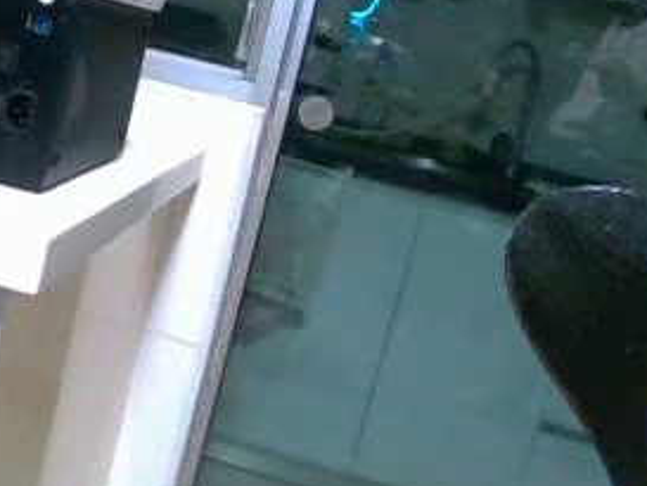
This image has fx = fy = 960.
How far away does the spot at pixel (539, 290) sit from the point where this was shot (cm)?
10.4
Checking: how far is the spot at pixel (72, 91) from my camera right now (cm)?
68.5
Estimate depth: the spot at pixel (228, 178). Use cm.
104.8
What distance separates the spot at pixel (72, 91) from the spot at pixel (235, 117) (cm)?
36.3
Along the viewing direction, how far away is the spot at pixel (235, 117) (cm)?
103.7
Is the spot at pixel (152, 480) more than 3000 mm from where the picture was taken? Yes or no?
no
